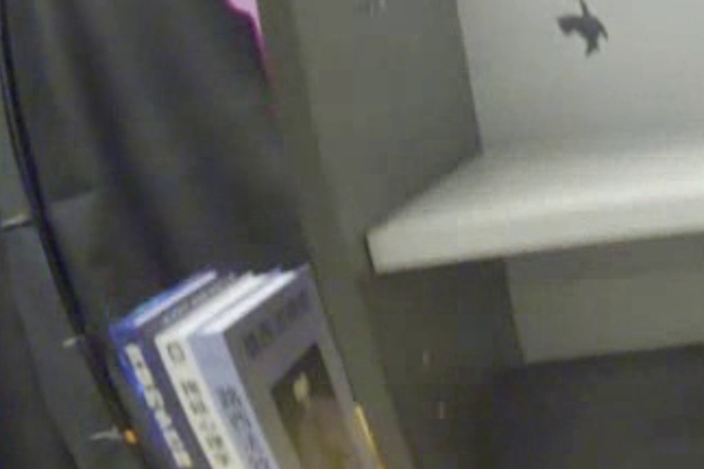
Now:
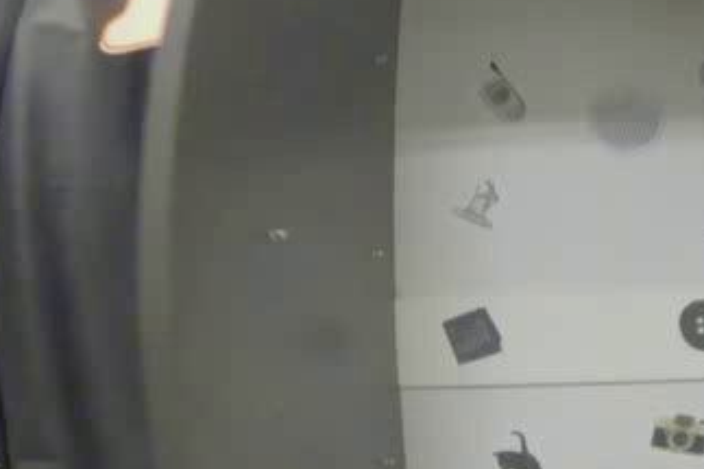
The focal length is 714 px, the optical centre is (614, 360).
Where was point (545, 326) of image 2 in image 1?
out of view
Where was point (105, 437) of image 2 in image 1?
[144, 146]
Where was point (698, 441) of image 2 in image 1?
out of view
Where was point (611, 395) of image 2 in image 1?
out of view
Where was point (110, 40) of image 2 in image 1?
out of view
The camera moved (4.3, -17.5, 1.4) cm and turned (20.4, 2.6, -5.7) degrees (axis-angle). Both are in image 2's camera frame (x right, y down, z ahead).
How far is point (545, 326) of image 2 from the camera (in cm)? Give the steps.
In image 1: out of view, so can't triangulate
Depth by eye ≈ 51.1 cm
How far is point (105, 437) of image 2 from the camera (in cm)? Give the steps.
In image 1: (144, 146)
Lens distortion: too large to triangulate
Depth by eye ≈ 61.2 cm
